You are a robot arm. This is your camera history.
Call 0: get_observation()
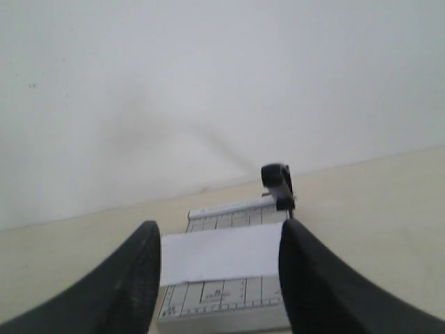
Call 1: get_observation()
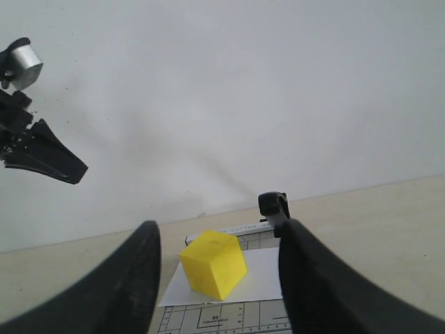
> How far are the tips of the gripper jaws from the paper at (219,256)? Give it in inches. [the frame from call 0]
About 16 in.
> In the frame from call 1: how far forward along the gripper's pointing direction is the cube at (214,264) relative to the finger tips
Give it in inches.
About 10 in.
